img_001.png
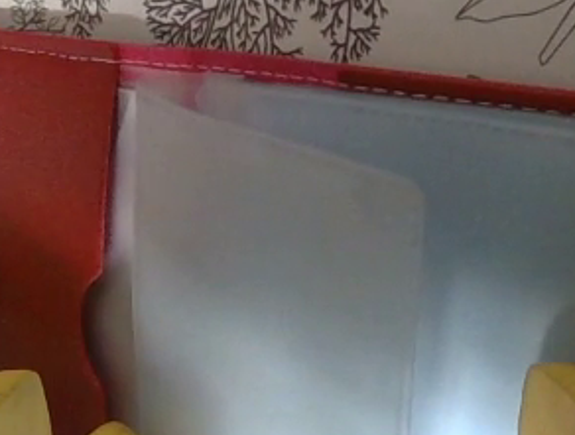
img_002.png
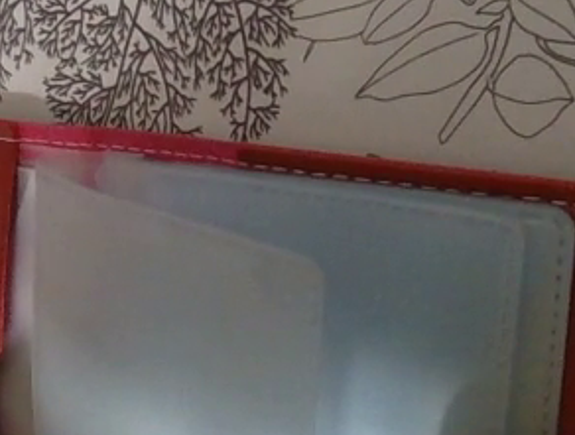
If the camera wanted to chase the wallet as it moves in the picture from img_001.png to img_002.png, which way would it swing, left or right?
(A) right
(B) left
B
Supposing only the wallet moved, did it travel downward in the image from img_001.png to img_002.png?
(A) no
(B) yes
B
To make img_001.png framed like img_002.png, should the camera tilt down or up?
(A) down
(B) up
B
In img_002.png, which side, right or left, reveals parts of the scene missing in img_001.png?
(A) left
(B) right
B
